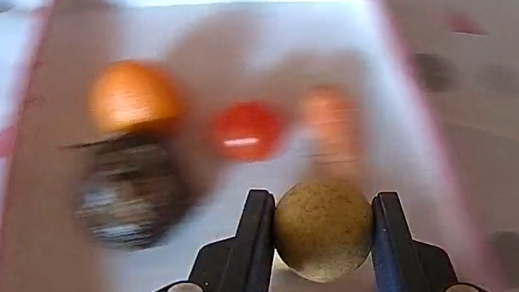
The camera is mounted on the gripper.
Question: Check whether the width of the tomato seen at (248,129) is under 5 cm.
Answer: Yes

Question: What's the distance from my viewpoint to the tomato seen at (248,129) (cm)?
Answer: Roughly 19.9 cm

